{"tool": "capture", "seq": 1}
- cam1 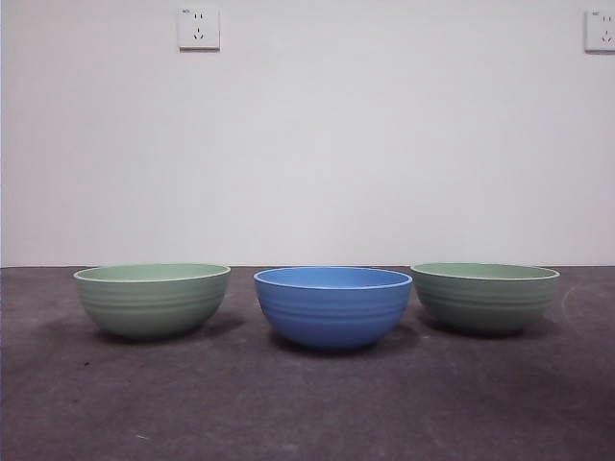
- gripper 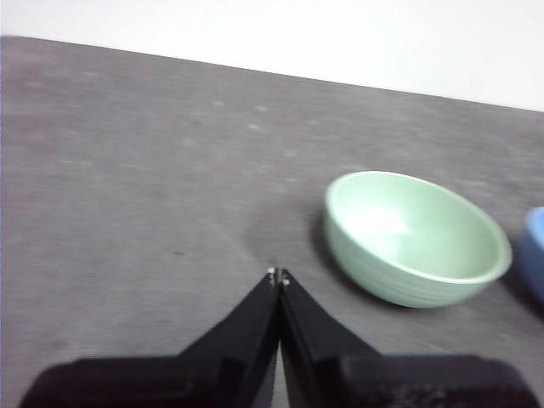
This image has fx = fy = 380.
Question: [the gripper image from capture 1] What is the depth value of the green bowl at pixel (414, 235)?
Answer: Roughly 35.6 centimeters.

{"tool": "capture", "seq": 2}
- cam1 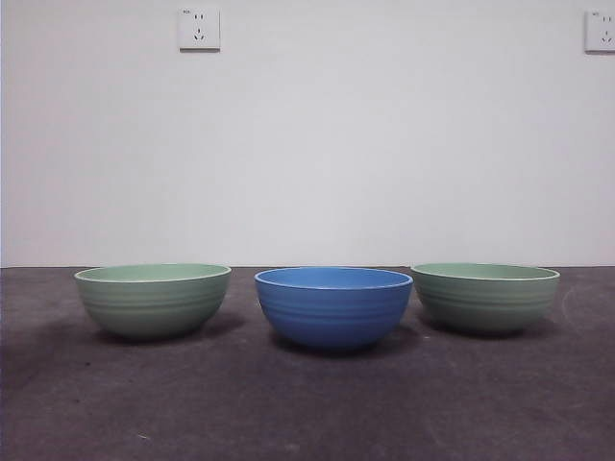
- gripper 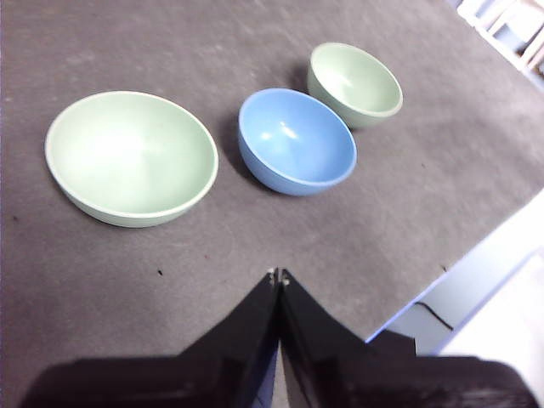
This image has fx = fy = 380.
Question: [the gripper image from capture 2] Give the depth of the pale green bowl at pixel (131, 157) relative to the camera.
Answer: I'd say 38.5 centimeters.

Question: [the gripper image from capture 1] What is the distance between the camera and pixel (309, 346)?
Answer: 8.2 centimeters from the camera.

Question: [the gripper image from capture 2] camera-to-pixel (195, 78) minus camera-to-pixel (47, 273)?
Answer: About 18.6 centimeters further away.

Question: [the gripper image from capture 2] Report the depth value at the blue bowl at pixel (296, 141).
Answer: Roughly 47.9 centimeters.

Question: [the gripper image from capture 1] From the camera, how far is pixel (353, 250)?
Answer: 27.0 centimeters or so.

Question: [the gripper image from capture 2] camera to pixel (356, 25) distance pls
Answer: Roughly 73.0 centimeters.

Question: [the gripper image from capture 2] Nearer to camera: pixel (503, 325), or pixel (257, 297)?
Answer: Pixel (257, 297).

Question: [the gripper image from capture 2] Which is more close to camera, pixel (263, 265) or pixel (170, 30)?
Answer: It's pixel (263, 265).

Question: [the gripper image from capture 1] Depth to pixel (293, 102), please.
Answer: 64.3 centimeters, roughly.

